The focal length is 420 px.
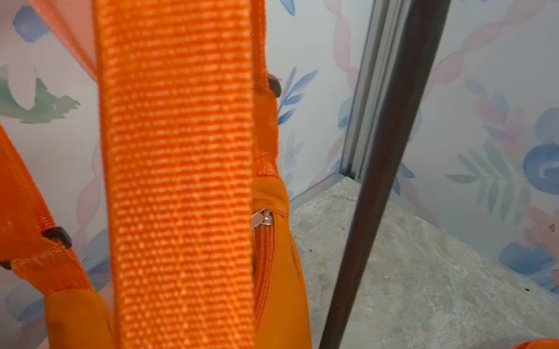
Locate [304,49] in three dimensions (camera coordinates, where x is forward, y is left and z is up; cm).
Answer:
(57.2, -2.5, 15.3)

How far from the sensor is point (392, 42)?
663 mm

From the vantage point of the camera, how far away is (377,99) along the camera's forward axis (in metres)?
0.72

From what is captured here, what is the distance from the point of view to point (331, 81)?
65.0cm

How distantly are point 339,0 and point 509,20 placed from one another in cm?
19.3

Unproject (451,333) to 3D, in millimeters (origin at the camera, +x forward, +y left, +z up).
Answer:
(533, -184, -170)

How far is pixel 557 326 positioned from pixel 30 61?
62.1 cm

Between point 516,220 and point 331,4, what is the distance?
1.228ft

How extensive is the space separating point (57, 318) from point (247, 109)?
0.18 m

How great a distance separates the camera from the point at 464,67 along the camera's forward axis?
0.63 meters

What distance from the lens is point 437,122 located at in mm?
683

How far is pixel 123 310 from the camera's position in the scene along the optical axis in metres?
0.07

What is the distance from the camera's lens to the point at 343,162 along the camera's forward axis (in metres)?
0.79

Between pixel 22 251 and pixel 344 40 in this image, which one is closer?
pixel 22 251

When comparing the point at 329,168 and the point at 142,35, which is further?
the point at 329,168

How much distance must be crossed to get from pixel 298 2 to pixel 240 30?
488mm

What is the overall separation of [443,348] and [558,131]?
0.914 ft

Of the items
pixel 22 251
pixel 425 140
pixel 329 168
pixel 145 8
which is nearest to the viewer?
pixel 145 8

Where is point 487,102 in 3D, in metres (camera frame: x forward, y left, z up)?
(0.628, -0.257, 0.087)

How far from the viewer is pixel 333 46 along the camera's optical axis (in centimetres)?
61.6

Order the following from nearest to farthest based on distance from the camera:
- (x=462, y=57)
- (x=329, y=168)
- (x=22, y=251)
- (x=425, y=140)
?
(x=22, y=251) < (x=462, y=57) < (x=425, y=140) < (x=329, y=168)

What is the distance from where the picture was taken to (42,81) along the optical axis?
32.0 cm

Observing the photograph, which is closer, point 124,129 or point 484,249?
point 124,129
